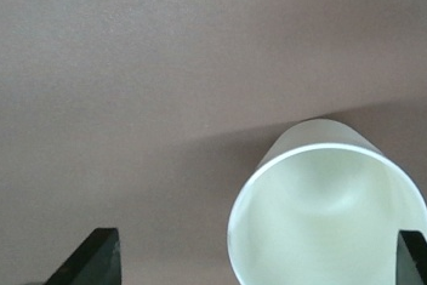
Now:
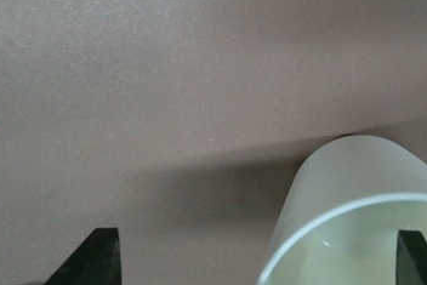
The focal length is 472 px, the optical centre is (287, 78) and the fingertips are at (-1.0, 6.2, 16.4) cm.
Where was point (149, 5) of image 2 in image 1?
[159, 25]
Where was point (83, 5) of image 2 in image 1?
[109, 27]
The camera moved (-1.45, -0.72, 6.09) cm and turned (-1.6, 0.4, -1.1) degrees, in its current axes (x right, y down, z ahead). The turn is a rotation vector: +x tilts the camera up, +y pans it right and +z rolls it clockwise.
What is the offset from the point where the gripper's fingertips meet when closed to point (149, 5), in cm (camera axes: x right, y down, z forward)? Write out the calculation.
Same point in image 1: (159, 25)
Lens distortion: small
Without the rotation = (159, 25) rotated by (1.6, -0.4, 1.1) degrees = (156, 9)
Disparity in x = 156 - 149 = 7 px, too small to triangulate
Depth by eye ≈ 18.4 cm
Right of the camera = (x - centre x) × depth / focal length = (149 - 287) × 18.4 / 472 = -5.4 cm
Down from the camera = (y - centre y) × depth / focal length = (5 - 78) × 18.4 / 472 = -2.8 cm
Offset = (right, down, depth) - fingertips = (-5.4, -2.8, 18.4) - (-1.0, 6.2, 16.4) = (-4.4, -9.0, 2.0) cm
Would the fingertips close on that exact spot? no
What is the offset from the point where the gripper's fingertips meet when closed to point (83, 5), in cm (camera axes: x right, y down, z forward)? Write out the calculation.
Same point in image 1: (109, 27)
Lens distortion: small
Without the rotation = (109, 27) rotated by (1.6, -0.4, 1.1) degrees = (106, 10)
Disparity in x = 106 - 83 = 23 px
Pixels from centre = 106 - 287 = -181 px
Depth = (focal length × move right - pixels from centre × move ahead) / disparity = (472 × (-1.45) - (-181) × 6.09) / 23 = (-684.4 - (-1102.29)) / 23 = 417.89 / 23 = 18.2 cm
Right of the camera = (x - centre x) × depth / focal length = (83 - 287) × 18.2 / 472 = -7.9 cm
Down from the camera = (y - centre y) × depth / focal length = (5 - 78) × 18.2 / 472 = -2.8 cm
Offset = (right, down, depth) - fingertips = (-7.9, -2.8, 18.2) - (-1.0, 6.2, 16.4) = (-6.9, -9.0, 1.8) cm
Would the fingertips close on that exact spot? no
